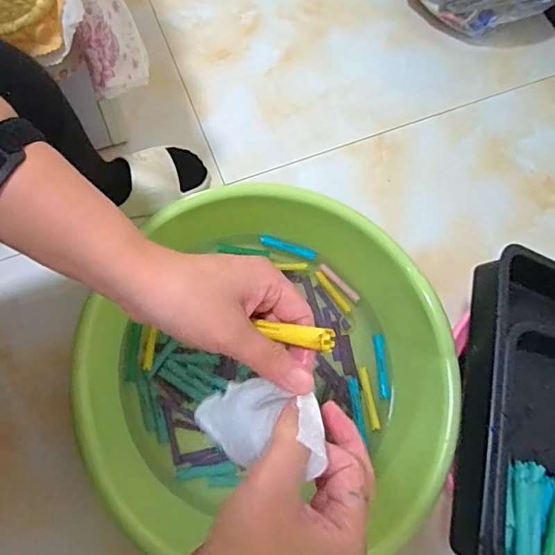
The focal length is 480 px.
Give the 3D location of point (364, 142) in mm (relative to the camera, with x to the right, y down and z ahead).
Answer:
(153, -245, 871)

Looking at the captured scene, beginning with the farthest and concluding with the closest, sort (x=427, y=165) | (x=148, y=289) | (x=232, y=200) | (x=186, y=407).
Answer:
(x=427, y=165) → (x=186, y=407) → (x=232, y=200) → (x=148, y=289)

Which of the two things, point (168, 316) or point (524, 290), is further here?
point (524, 290)

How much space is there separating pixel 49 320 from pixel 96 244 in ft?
1.726

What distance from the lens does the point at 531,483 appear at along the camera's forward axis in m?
0.599

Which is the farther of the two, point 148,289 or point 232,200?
point 232,200

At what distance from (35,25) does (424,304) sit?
55.2 centimetres

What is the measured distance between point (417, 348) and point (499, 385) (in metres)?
0.096

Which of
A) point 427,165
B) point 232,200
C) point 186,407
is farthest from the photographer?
point 427,165

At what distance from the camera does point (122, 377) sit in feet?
2.193

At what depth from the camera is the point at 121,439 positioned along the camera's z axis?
2.083 ft

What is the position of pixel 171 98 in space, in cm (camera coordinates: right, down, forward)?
(-19.5, -33.1, 83.9)

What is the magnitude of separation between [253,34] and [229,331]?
0.789 metres

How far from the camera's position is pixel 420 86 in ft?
2.992

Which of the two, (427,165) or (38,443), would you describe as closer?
(38,443)

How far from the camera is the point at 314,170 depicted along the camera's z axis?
84.5cm

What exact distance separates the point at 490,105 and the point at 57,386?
0.889m

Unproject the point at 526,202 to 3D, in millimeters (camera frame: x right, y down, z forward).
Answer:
(423, -137, 894)

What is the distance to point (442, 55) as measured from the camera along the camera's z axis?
93.0 cm

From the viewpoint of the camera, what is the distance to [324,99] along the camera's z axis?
0.884 meters

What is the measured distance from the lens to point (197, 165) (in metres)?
0.793

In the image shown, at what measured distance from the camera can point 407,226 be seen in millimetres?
858

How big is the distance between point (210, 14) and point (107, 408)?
73.0 centimetres
